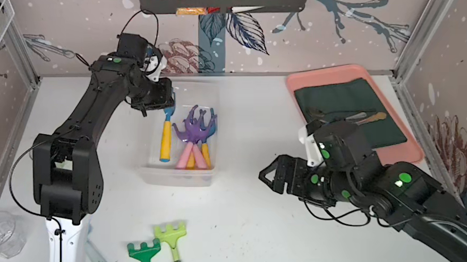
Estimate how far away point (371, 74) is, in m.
1.224
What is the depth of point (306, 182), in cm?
65.2
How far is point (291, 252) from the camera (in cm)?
87.6
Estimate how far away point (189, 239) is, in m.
0.896
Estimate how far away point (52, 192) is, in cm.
59.5
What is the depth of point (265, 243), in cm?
88.9
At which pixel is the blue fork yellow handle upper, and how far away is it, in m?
(206, 134), 1.049 m
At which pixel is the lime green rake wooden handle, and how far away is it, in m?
(172, 235), 0.903 m
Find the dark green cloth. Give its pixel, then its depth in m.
(353, 103), 1.151 m
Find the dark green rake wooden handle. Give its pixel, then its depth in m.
(145, 254), 0.869 m
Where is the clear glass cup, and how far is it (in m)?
(1, 232), 0.895 m
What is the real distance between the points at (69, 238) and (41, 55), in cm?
77.2
